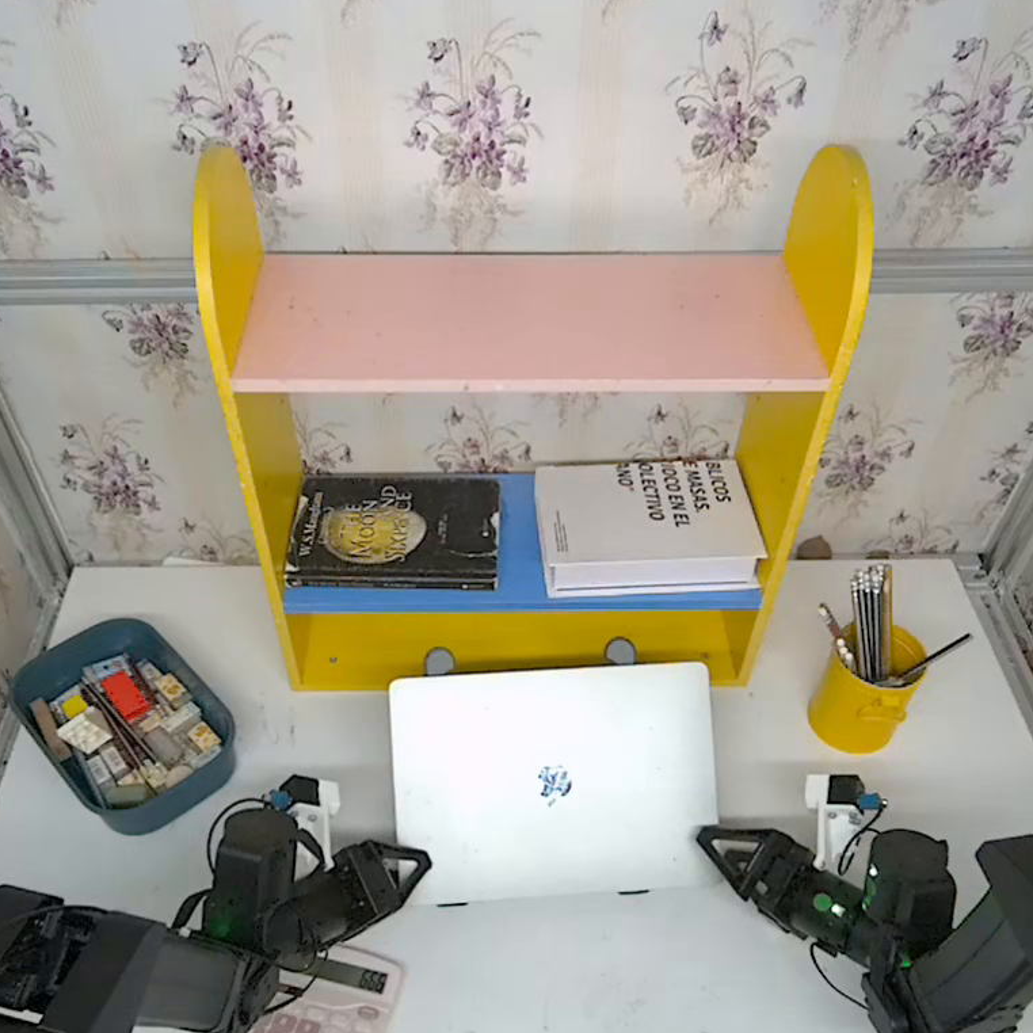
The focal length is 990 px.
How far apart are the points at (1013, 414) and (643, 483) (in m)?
0.440
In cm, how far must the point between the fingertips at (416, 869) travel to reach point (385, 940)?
7.2
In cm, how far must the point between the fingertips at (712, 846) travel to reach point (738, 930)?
8.1
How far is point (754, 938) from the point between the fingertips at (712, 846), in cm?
9.1
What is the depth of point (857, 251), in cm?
74.8
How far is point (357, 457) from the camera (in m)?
1.165
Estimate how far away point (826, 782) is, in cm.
89.3
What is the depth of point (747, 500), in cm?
103.7
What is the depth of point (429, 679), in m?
0.941
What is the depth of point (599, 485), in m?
1.066
